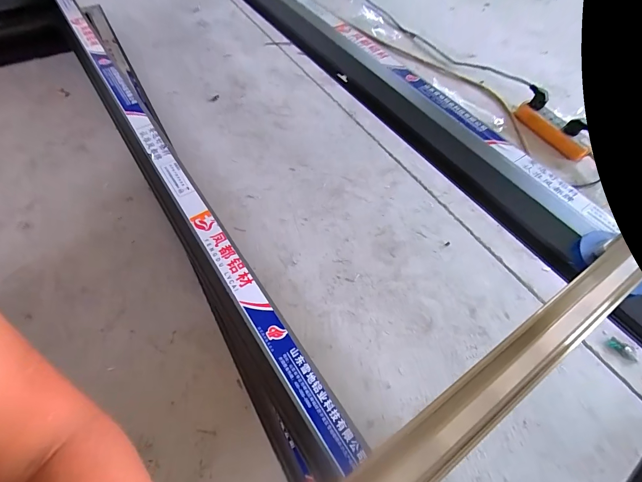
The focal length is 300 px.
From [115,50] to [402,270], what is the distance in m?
0.824

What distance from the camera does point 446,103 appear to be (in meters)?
0.453

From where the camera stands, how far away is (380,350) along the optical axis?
1.515 feet

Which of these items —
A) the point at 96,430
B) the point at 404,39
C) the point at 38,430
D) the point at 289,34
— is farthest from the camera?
the point at 404,39

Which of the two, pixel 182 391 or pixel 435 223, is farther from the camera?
pixel 435 223

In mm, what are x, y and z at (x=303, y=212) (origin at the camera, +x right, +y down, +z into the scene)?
(-34, -54, 581)

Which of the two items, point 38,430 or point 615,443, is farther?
point 615,443

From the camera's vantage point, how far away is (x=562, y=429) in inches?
16.60

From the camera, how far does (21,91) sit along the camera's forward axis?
2.559 feet

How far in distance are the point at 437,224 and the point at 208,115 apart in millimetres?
585

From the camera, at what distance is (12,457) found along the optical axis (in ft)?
0.611

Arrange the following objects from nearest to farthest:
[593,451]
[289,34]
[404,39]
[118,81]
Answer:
[593,451], [118,81], [289,34], [404,39]

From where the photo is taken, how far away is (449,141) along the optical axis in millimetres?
481

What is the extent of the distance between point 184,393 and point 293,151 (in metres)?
0.488

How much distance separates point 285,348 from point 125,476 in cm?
15.8

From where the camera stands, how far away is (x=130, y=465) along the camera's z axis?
8.88 inches

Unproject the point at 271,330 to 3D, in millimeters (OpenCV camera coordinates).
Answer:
(-54, 99, 334)

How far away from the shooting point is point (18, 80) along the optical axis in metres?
0.778

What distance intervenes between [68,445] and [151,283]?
0.309m

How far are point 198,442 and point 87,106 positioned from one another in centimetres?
76.7

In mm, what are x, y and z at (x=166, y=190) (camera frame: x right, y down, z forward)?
(-227, -74, 447)

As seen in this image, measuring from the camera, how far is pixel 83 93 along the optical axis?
27.89 inches

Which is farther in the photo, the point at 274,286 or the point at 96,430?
the point at 274,286
